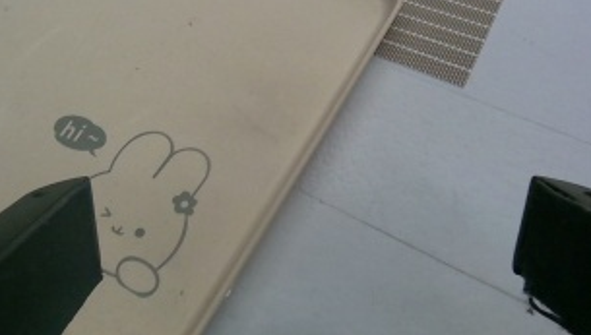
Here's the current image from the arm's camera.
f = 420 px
Input: Along the viewing direction, how far away is the point at (62, 260), in mm?
Output: approximately 72 millimeters
Input: What depth does the camera see the point at (462, 264) at, in mm?
Output: approximately 184 millimeters
Input: Please report the distance between the lens and the point at (140, 99). [mm]
Output: approximately 222 millimeters
Input: What is the distance between the camera and the point at (376, 45), in mm?
Output: approximately 231 millimeters
Input: From where the camera sits, does the point at (136, 2) lie nearer than the point at (82, 109)?
Output: no
Input: depth from camera for the point at (126, 64)
[mm]
Output: approximately 234 millimeters
Input: Checking: how far is the point at (462, 264) from the point at (140, 99), in mm?
Output: approximately 177 millimeters
